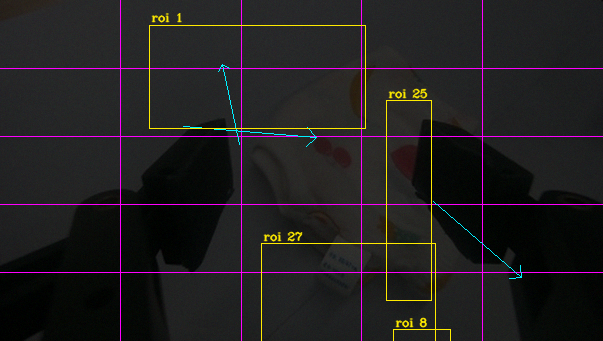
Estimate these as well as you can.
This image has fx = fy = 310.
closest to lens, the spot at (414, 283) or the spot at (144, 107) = the spot at (414, 283)
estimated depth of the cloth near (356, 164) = 20.9cm
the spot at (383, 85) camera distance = 23.8cm
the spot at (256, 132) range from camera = 21.8cm
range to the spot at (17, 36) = 22.9cm
